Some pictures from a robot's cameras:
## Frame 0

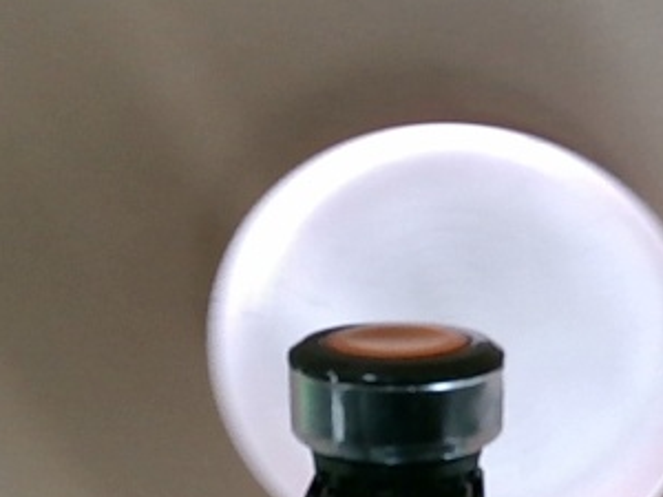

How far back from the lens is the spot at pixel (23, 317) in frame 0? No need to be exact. Approximately 38 cm.
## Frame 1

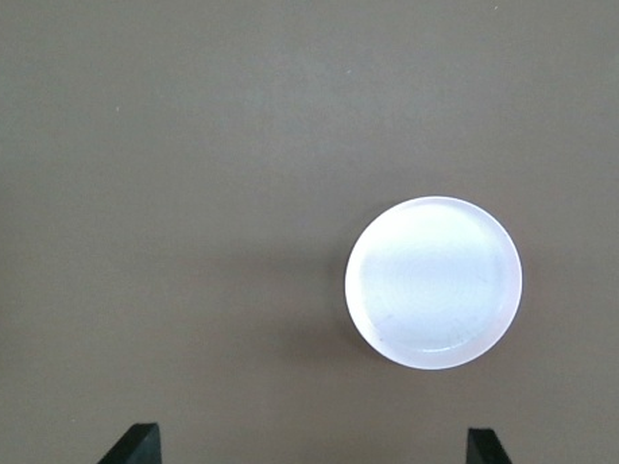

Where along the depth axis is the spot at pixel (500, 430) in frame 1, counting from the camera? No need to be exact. Approximately 57 cm.
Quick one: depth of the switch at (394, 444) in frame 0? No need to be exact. Approximately 13 cm.
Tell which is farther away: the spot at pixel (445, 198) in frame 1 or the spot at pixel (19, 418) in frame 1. The spot at pixel (19, 418) in frame 1.
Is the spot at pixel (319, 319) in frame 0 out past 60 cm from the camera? No.
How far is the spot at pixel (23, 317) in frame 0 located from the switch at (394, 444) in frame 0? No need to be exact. Approximately 29 cm.
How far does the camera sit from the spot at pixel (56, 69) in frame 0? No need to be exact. Approximately 34 cm.
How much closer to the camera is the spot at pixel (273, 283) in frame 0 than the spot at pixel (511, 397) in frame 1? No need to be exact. 22 cm.
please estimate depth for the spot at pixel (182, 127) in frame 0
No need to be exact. Approximately 34 cm.
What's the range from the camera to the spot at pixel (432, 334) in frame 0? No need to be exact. Approximately 15 cm.
